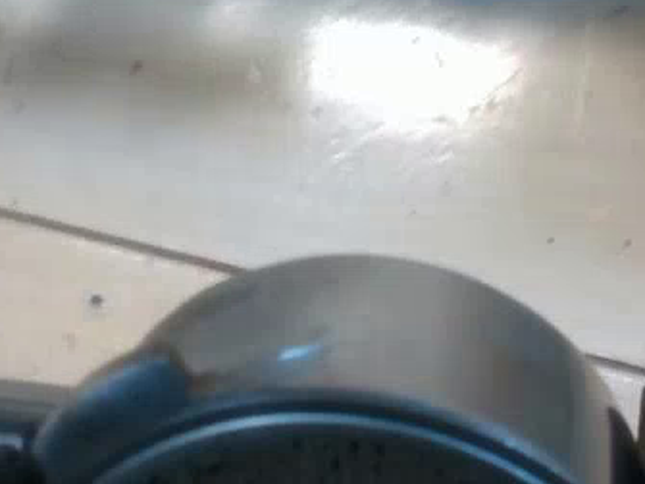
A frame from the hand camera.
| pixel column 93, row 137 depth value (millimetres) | 268 |
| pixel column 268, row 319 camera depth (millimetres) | 107 |
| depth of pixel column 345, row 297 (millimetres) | 111 |
